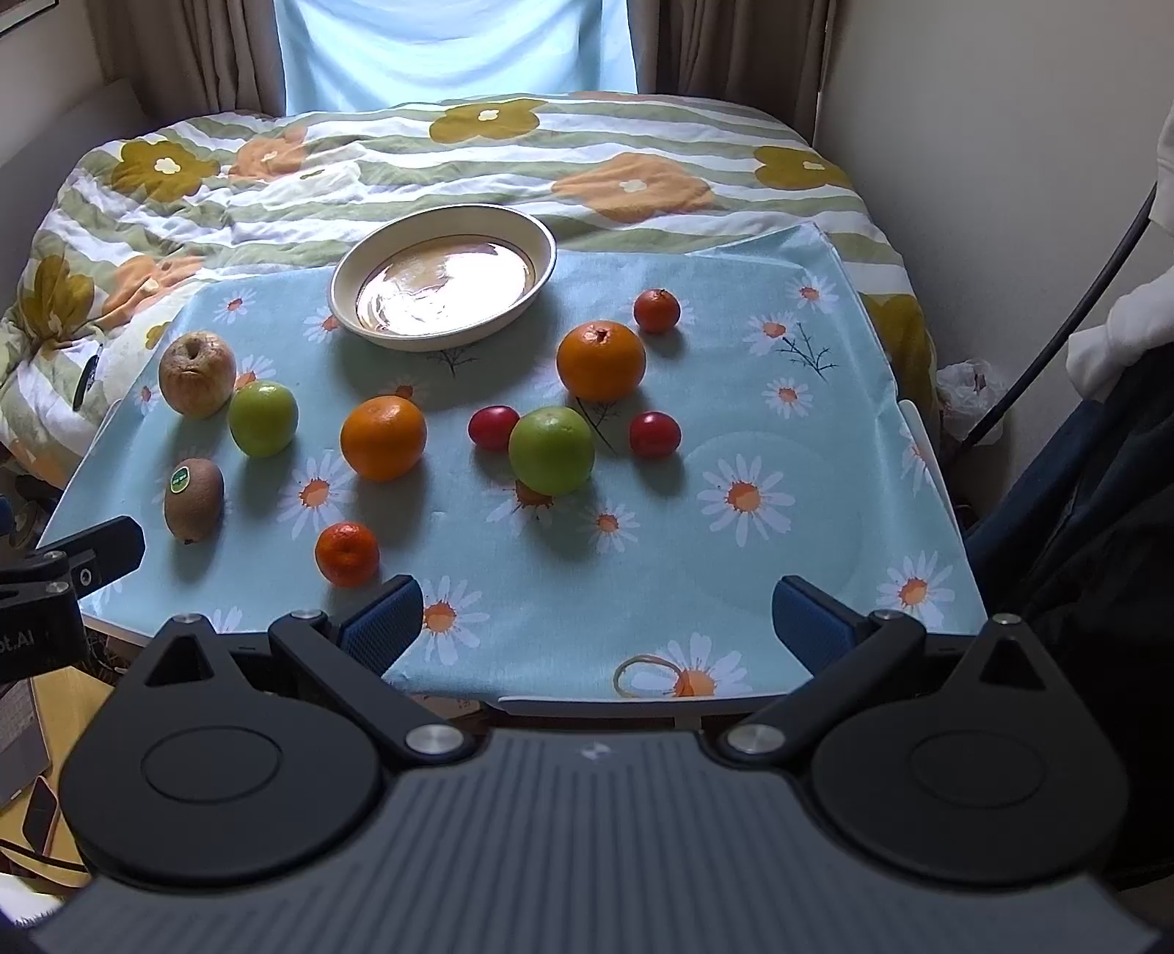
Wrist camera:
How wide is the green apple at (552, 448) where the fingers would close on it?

52 millimetres

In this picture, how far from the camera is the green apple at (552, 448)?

320 millimetres

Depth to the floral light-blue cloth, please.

359 millimetres

